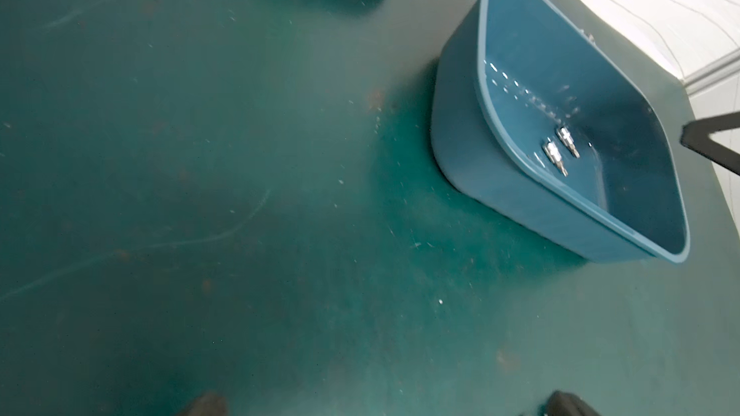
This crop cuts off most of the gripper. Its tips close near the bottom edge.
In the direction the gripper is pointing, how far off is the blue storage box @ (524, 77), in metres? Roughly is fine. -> 0.27
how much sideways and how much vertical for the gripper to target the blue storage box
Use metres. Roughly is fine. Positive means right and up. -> 0.12, 0.06
